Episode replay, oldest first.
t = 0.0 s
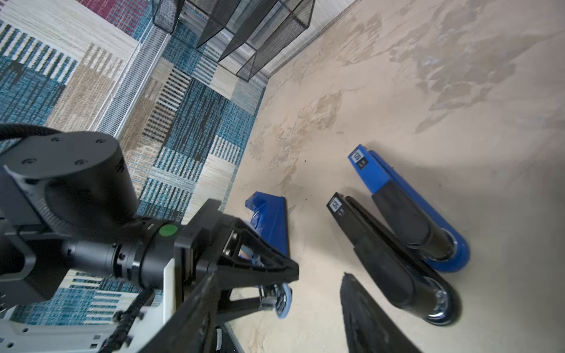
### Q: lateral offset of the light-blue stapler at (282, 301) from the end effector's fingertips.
About 0.2 inches right.

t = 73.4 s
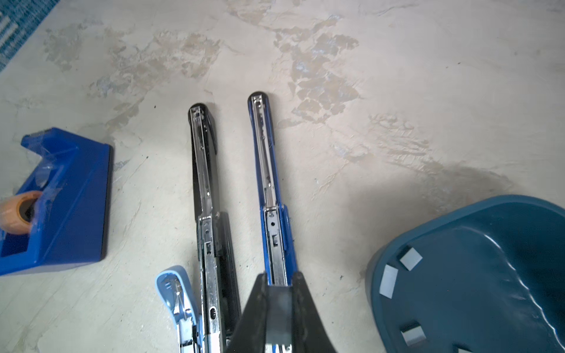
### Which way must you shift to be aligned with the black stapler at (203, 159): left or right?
left

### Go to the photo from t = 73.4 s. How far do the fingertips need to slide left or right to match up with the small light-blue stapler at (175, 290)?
Looks like 4.1 inches left.

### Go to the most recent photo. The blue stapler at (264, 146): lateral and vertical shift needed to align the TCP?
Roughly 0.6 inches left and 0.4 inches up.

